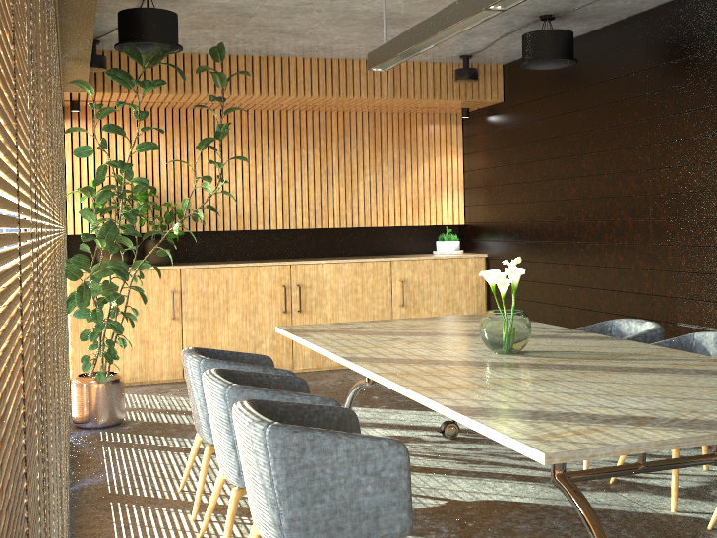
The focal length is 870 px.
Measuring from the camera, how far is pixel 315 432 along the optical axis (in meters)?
3.41

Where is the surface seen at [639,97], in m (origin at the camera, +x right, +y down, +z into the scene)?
(2.50, -1.52, 7.70)

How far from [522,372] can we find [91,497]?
2926 mm

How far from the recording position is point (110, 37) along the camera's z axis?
814 centimetres

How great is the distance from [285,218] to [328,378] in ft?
6.82

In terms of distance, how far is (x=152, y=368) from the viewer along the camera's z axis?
31.2 feet

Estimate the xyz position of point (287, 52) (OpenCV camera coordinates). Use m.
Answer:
(-0.74, -2.27, 9.05)

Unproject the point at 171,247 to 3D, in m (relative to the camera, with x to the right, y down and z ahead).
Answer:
(-2.07, -0.24, 9.68)

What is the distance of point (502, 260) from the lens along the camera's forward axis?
1032cm

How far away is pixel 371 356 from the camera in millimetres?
5006

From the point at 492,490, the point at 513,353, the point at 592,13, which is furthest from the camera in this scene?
the point at 592,13

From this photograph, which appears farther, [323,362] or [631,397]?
[323,362]

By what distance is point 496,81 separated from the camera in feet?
33.0

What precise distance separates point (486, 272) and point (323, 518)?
80.8 inches

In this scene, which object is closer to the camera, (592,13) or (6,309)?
(6,309)

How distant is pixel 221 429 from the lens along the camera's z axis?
14.1 feet

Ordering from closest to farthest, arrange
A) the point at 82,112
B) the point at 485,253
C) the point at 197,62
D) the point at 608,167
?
the point at 608,167
the point at 197,62
the point at 82,112
the point at 485,253

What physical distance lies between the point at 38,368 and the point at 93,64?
24.0ft

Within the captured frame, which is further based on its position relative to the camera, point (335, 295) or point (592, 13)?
point (335, 295)

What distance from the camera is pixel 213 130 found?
1038cm

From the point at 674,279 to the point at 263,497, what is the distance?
5029 mm

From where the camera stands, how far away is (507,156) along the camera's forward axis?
33.0 feet

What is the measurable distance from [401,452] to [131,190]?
7399mm
